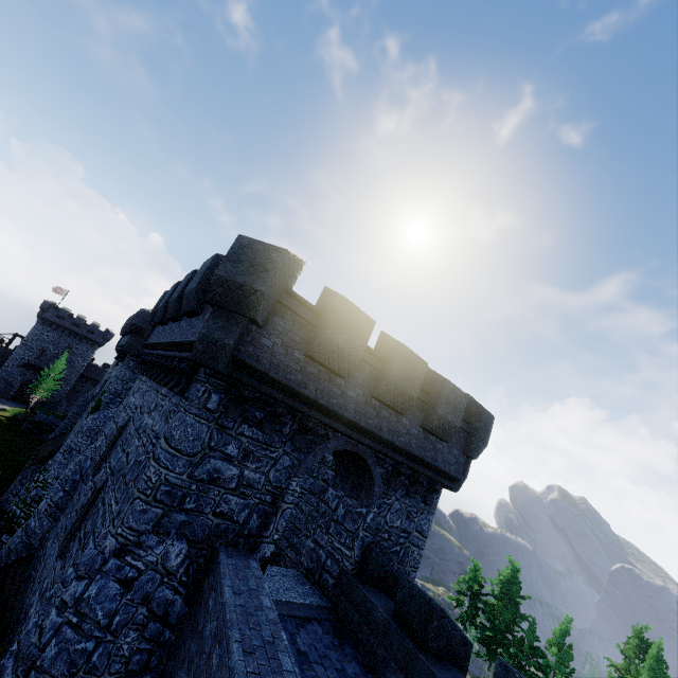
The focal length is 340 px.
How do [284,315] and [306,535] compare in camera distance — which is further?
[306,535]

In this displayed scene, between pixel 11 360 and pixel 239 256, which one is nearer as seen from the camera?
pixel 239 256

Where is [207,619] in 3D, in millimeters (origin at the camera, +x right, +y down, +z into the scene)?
(-2368, 5030, 6086)

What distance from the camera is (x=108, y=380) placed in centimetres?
2517

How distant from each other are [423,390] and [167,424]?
7.70m

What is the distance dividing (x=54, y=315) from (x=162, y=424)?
69.9m

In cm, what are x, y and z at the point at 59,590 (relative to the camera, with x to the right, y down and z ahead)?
(-545, 491, 662)

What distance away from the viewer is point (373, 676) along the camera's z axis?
7.41m

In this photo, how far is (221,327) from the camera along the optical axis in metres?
7.60

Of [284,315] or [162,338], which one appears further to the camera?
[162,338]

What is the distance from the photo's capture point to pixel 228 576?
21.4 ft

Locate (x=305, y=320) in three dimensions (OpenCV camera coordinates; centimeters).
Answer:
(-86, -48, 870)

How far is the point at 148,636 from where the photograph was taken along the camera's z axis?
651cm

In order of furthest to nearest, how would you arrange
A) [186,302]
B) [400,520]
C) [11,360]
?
1. [11,360]
2. [400,520]
3. [186,302]

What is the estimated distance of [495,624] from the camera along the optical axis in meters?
35.6

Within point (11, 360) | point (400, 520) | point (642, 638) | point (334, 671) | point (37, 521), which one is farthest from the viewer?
point (11, 360)

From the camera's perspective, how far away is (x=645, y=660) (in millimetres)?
31969

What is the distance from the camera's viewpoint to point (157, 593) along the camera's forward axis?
6676mm

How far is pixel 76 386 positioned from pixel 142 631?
244 ft

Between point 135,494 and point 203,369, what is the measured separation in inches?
116

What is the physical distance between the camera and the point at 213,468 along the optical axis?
780 cm

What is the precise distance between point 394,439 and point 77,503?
10337 millimetres

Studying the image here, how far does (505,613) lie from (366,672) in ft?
126
